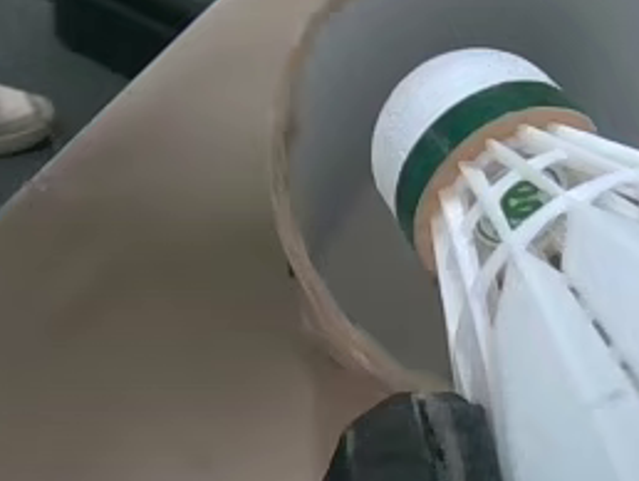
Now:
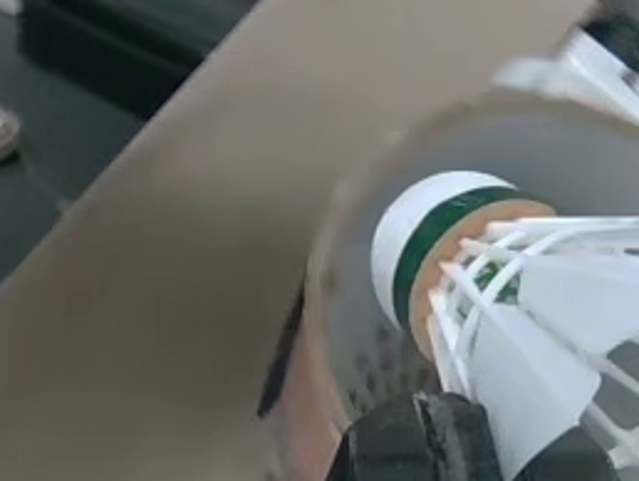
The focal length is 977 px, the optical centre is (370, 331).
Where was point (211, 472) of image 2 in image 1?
[158, 479]
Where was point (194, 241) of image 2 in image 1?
[159, 218]
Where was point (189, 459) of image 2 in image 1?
[133, 464]
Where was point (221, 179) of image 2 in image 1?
[195, 150]
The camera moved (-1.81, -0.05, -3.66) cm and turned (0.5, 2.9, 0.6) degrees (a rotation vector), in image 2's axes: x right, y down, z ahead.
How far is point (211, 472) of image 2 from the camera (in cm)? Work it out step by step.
Same point in image 1: (158, 479)
Lens distortion: small
Without the rotation = (158, 479) rotated by (-0.5, -2.9, -0.6) degrees = (107, 492)
Shift in x = 107 - 211 = -104 px
Pixels from centre = 107 - 370 = -263 px
Depth = (focal length · move right - pixels from centre · move ahead) / shift = (977 · (-1.81) - (-263) · (-3.66)) / (-104) = (-1768.37 - 962.58) / (-104) = -2730.95 / (-104) = 26.3 cm
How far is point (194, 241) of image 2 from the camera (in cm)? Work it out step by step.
Same point in image 1: (159, 218)
Lens distortion: small
Without the rotation = (159, 218) rotated by (-0.5, -2.9, -0.6) degrees = (106, 228)
Shift in x = 106 - 194 = -88 px
Pixels from centre = 106 - 370 = -264 px
Depth = (focal length · move right - pixels from centre · move ahead) / shift = (977 · (-1.81) - (-264) · (-3.66)) / (-88) = (-1768.37 - 966.24) / (-88) = -2734.61 / (-88) = 31.1 cm
